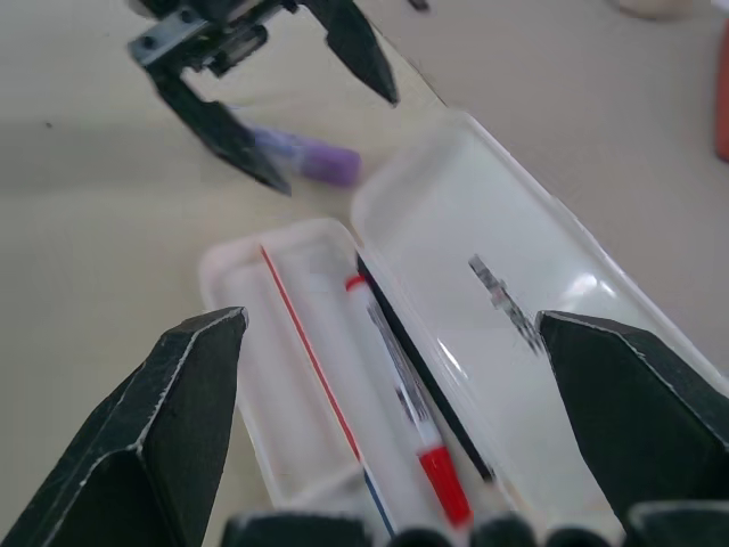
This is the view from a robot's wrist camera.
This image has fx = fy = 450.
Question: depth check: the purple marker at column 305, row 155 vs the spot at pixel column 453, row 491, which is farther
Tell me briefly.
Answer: The purple marker at column 305, row 155.

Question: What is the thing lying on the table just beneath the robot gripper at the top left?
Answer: A marker or pen

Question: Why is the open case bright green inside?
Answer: It isn't green; it's white.

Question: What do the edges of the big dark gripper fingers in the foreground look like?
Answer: Their edges are worn and scuffed, with pale lines showing along them.

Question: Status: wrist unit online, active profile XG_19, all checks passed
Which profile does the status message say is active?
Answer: The active profile is XG_19.

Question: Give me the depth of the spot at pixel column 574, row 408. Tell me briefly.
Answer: It's about 3.5 in away.

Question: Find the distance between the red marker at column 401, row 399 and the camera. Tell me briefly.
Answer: Maybe 8.5 in.

